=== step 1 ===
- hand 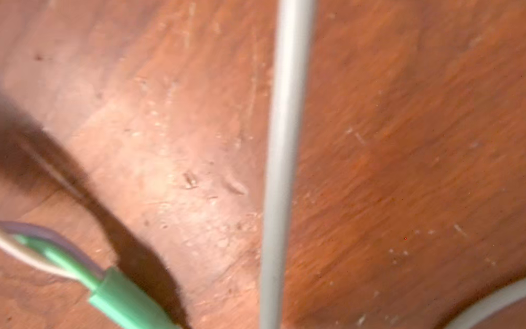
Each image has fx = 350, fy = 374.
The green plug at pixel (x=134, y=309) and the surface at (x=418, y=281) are 8.2 centimeters apart.
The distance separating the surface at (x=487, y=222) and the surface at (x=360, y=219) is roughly 3.2 centimeters.
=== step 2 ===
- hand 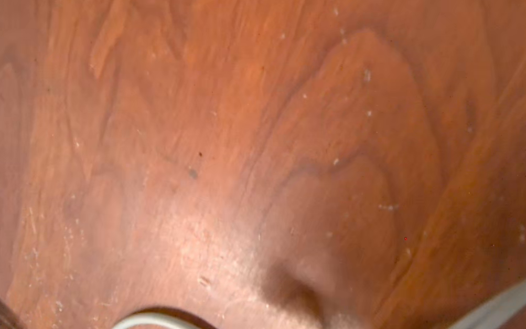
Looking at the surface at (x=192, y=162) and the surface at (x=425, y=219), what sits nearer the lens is the surface at (x=425, y=219).
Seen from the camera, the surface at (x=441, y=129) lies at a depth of 8.9 centimeters.
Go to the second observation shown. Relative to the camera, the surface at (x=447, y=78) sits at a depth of 8.7 centimeters.
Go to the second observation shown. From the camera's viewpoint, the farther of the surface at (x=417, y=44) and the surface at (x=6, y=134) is the surface at (x=6, y=134).
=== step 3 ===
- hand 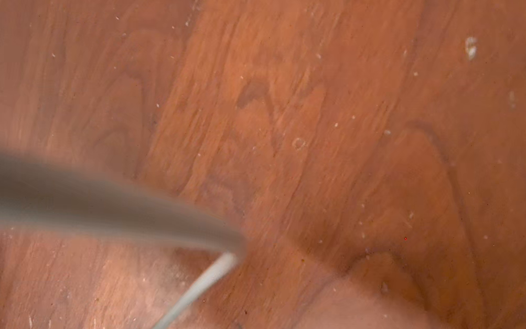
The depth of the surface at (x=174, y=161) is 15.8 centimeters.
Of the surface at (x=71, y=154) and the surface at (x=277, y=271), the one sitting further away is the surface at (x=71, y=154).
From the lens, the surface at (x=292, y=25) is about 13.4 centimeters away.
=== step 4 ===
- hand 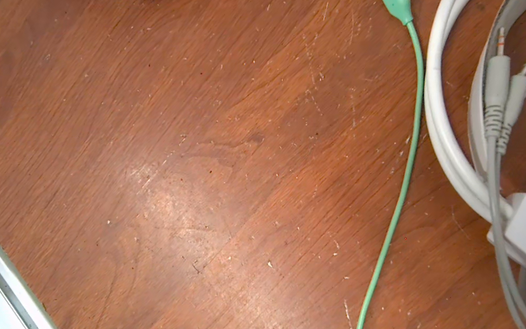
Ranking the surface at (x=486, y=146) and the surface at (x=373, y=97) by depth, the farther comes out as the surface at (x=373, y=97).
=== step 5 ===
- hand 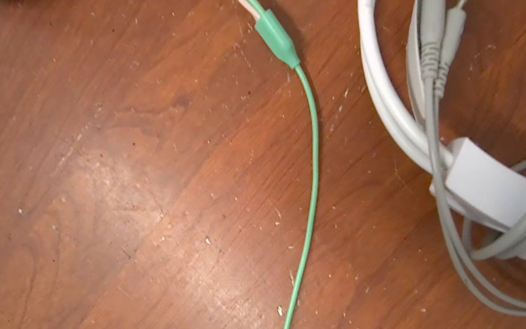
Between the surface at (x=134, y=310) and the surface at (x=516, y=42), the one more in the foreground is the surface at (x=516, y=42).
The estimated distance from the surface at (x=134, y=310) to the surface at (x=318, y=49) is 18.3 centimeters.
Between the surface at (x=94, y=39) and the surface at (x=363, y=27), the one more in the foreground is the surface at (x=363, y=27).
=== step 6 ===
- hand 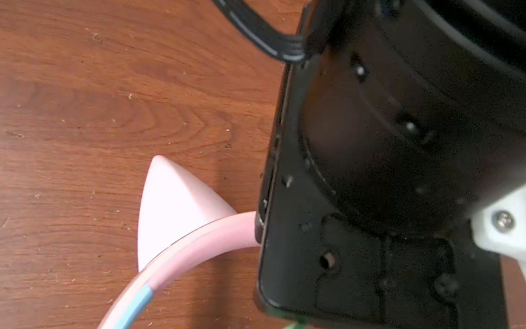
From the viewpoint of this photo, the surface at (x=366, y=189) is 8.2 centimeters away.
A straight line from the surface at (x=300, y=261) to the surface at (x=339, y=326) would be 1.8 centimeters long.
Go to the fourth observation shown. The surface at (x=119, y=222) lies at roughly 25.9 centimeters from the camera.
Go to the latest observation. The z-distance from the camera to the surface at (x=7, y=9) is 24.4 centimeters.
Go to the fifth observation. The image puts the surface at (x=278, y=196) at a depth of 20.2 centimeters.
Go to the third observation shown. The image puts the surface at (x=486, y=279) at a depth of 10.5 centimeters.
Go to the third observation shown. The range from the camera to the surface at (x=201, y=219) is 15.1 centimeters.
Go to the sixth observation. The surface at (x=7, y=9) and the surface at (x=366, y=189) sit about 27.3 centimeters from each other.
